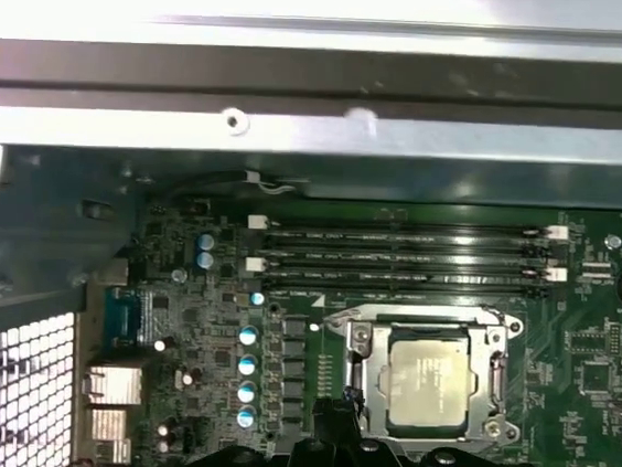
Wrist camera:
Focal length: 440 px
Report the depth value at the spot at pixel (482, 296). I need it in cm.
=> 22.8 centimeters.
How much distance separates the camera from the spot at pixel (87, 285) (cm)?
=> 19.6 centimeters.
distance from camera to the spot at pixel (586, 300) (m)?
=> 0.232 meters.
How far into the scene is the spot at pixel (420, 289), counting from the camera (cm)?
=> 22.8 centimeters.
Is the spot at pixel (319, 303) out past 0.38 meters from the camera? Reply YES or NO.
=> NO.
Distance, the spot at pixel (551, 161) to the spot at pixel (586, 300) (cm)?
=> 19.0 centimeters.
